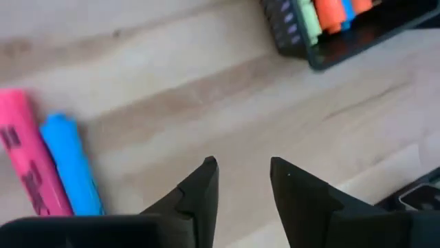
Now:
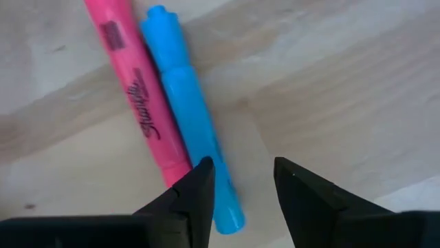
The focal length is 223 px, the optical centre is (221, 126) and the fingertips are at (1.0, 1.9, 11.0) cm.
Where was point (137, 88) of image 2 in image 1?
[31, 177]
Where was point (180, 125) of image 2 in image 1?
[70, 199]
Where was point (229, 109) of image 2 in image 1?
[116, 184]
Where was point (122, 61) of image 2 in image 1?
[18, 156]
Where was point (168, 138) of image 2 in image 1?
[58, 212]
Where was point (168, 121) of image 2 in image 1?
[60, 197]
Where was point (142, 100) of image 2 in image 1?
[35, 185]
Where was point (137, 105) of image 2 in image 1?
[31, 189]
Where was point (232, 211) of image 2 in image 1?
out of view
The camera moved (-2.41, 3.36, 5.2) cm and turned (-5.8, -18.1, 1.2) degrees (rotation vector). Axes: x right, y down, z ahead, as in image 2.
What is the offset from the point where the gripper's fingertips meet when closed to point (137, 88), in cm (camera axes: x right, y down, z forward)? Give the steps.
Match in image 1: (31, 177)
Lens distortion: small
Without the rotation = (31, 177) rotated by (5.8, 18.1, -1.2) degrees = (132, 149)
Parallax in y = 149 - 88 = 61 px
Pixels from centre = 149 - 126 = 23 px
Depth = (focal length * move down - pixels from centre * move ahead) / parallax = (223 * 3.36 - 23 * 5.2) / 61 = (749.28 - 119.6) / 61 = 629.68 / 61 = 10.3 cm
Right of the camera = (x - centre x) * depth / focal length = (137 - 221) * 10.3 / 223 = -3.9 cm
Down from the camera = (y - centre y) * depth / focal length = (88 - 126) * 10.3 / 223 = -1.8 cm
Offset = (right, down, depth) - fingertips = (-3.9, -1.8, 10.3) - (1.0, 1.9, 11.0) = (-4.9, -3.7, -0.7) cm
Is that point where the fingertips would close? no
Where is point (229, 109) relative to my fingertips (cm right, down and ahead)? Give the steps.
Match in image 1: (116, 184)
Lens distortion: small
Without the rotation = (116, 184) rotated by (5.8, 18.1, -1.2) degrees = (195, 158)
Parallax in y = 158 - 109 = 49 px
Pixels from centre = 158 - 126 = 32 px
Depth = (focal length * move down - pixels from centre * move ahead) / parallax = (223 * 3.36 - 32 * 5.2) / 49 = (749.28 - 166.4) / 49 = 582.88 / 49 = 11.9 cm
Right of the camera = (x - centre x) * depth / focal length = (229 - 221) * 11.9 / 223 = 0.4 cm
Down from the camera = (y - centre y) * depth / focal length = (109 - 126) * 11.9 / 223 = -0.9 cm
Offset = (right, down, depth) - fingertips = (0.4, -0.9, 11.9) - (1.0, 1.9, 11.0) = (-0.6, -2.8, 0.9) cm
Is that point where the fingertips would close? no
